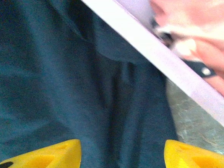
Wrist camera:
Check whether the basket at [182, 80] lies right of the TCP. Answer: Yep
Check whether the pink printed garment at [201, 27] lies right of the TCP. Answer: Yep
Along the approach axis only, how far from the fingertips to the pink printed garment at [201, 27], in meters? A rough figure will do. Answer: 0.04 meters
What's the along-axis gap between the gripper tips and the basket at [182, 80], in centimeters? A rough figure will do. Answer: 1 centimeter
